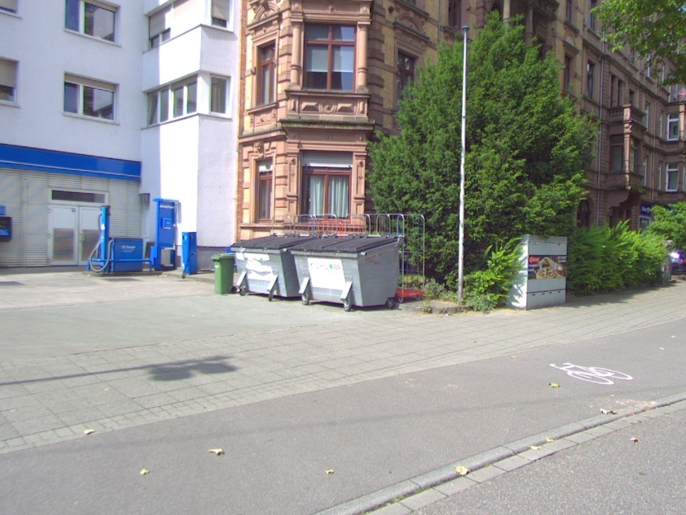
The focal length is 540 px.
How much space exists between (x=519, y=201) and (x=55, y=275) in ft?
44.4

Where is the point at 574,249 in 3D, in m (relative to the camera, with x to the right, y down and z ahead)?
(5.90, -0.18, 13.36)

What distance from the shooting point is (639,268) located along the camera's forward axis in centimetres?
1731

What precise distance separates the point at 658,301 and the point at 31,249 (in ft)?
64.1

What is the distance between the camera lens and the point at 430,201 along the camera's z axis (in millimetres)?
11498

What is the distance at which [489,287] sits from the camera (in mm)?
11380

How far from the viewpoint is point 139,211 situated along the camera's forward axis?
2120cm

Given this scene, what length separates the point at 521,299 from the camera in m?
11.4

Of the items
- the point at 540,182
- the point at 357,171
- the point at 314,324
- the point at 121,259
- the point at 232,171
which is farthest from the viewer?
the point at 232,171

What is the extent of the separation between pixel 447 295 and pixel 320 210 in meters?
5.87

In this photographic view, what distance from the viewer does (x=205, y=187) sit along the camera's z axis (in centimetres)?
1806

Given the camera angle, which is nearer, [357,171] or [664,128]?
[357,171]

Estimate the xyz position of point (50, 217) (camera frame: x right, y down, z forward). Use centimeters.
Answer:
(-1011, -134, 1910)

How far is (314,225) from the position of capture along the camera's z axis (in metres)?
15.6

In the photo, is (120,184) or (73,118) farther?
(120,184)

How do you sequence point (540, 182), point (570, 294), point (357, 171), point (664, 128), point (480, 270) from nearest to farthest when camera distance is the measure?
point (480, 270), point (540, 182), point (570, 294), point (357, 171), point (664, 128)

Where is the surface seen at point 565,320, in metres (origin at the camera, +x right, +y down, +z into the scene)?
(4.26, 1.16, 10.08)

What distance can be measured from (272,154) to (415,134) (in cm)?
707

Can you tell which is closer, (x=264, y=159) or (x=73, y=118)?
(x=264, y=159)

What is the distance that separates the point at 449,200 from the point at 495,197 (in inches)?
38.1

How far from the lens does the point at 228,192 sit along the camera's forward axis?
1846 cm

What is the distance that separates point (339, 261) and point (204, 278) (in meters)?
7.03

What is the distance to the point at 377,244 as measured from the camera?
10.5 metres
